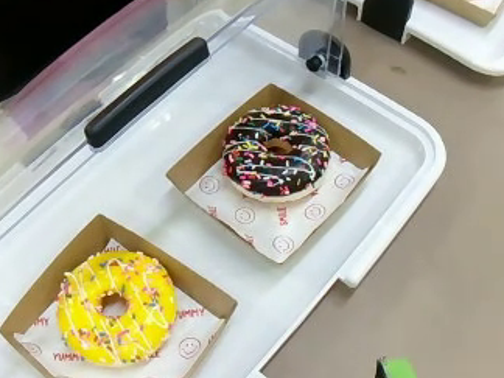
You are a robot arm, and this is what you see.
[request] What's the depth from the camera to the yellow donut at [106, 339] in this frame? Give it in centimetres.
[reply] ~40.9 centimetres
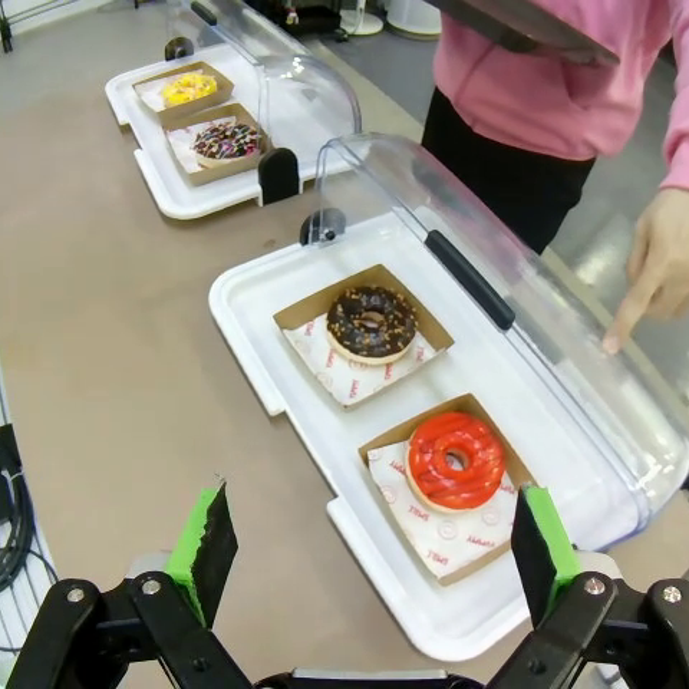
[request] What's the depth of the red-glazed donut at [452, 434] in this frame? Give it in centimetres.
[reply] ~46.3 centimetres
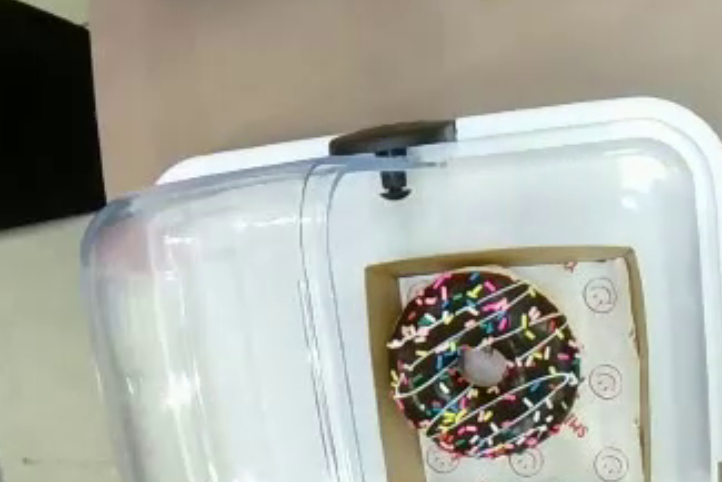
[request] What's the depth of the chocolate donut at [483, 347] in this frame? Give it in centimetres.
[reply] ~37.2 centimetres
